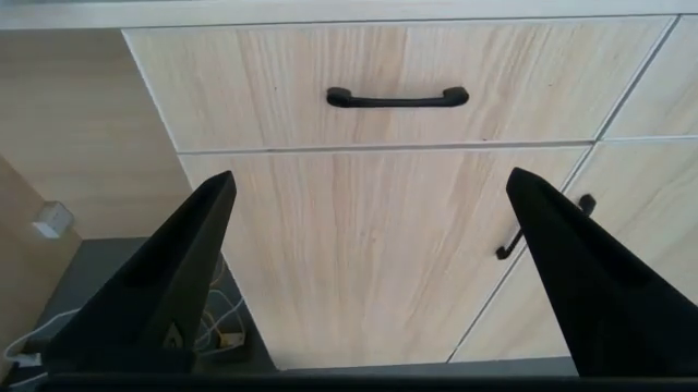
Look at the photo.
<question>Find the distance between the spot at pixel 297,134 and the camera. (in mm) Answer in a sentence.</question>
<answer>The distance between the lens and the spot at pixel 297,134 is 356 mm.</answer>
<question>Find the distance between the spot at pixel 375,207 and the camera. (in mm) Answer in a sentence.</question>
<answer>The distance between the lens and the spot at pixel 375,207 is 452 mm.</answer>
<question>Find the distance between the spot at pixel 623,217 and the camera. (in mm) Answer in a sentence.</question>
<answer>The distance between the lens and the spot at pixel 623,217 is 521 mm.</answer>
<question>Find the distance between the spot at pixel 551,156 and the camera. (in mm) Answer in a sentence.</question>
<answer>The distance between the lens and the spot at pixel 551,156 is 412 mm.</answer>
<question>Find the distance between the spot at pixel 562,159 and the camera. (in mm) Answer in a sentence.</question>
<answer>The distance between the lens and the spot at pixel 562,159 is 419 mm.</answer>
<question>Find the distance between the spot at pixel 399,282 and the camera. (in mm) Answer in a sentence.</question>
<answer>The distance between the lens and the spot at pixel 399,282 is 608 mm.</answer>
